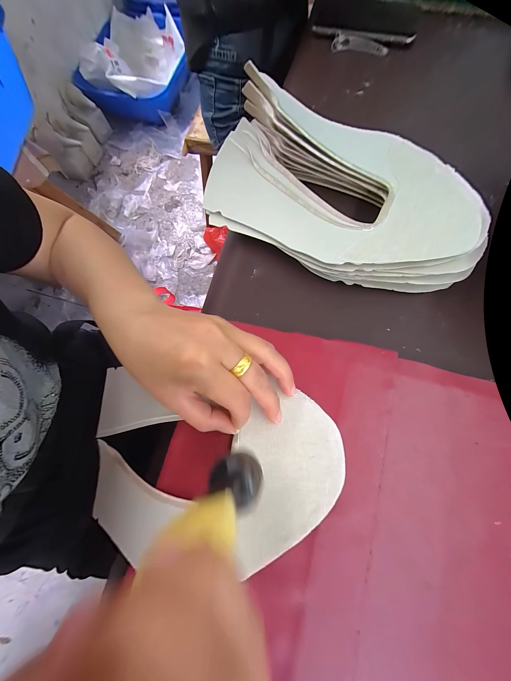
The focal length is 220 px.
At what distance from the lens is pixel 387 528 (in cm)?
16.4

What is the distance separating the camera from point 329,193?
26.2 cm

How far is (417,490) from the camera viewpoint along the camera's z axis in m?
0.17

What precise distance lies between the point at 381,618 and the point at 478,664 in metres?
0.06

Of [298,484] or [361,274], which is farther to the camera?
[361,274]

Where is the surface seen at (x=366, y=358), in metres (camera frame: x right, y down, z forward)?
(0.100, 0.016, 0.193)

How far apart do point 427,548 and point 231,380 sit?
195 millimetres

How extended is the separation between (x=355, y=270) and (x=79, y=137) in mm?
1605

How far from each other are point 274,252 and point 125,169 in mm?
1494

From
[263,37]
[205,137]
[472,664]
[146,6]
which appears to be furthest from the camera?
[146,6]

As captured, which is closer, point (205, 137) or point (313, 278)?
point (313, 278)

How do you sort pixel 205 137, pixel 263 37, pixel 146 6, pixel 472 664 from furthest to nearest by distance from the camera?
pixel 146 6 > pixel 205 137 > pixel 263 37 > pixel 472 664

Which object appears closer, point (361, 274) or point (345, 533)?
point (345, 533)

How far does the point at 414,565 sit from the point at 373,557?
31 millimetres

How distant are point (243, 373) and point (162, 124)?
1.67 meters

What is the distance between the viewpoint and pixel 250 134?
8.52 inches

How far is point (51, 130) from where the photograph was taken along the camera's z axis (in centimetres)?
97.4

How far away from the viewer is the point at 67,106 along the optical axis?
1078 mm

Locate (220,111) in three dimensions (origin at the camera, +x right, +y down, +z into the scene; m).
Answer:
(-0.081, -0.531, 0.499)

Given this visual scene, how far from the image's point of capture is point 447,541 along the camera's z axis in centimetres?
16.1

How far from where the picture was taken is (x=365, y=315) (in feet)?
0.74

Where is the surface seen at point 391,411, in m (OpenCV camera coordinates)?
(0.114, 0.059, 0.180)

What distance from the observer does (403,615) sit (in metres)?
0.15
